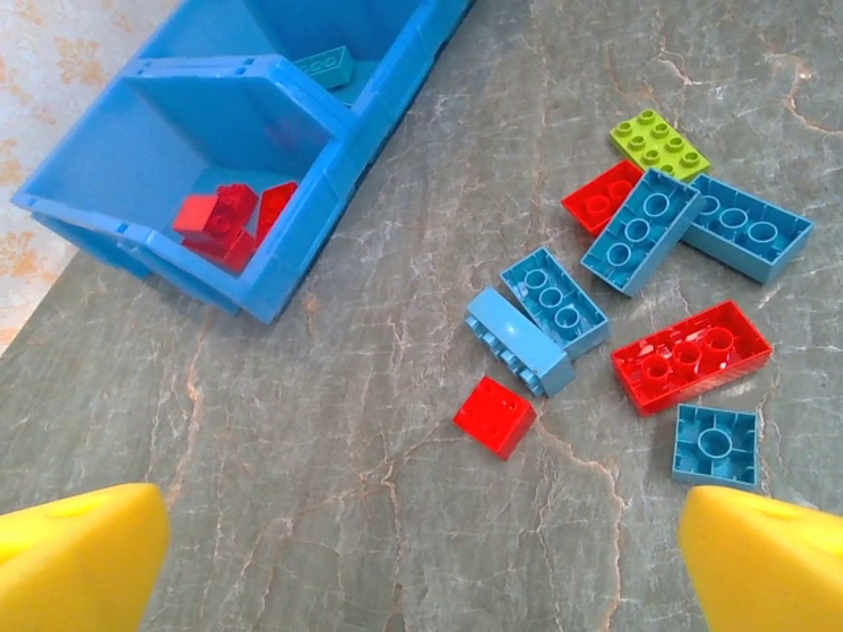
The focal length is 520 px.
To come in line with the gripper, the yellow-green brick near (651, 144) has to travel across the image to the left.
Side of the light blue brick near (514, 339) the gripper is on (as seen in the image): left
Toward the yellow-green brick near (651, 144), the light blue brick near (514, 339) must move in the image in this vertical direction: up.
Compared with the yellow-green brick near (651, 144), the small red square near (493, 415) sits to the left in the photo.
The vertical direction in the picture that takes the yellow-green brick near (651, 144) to the small red square is down.
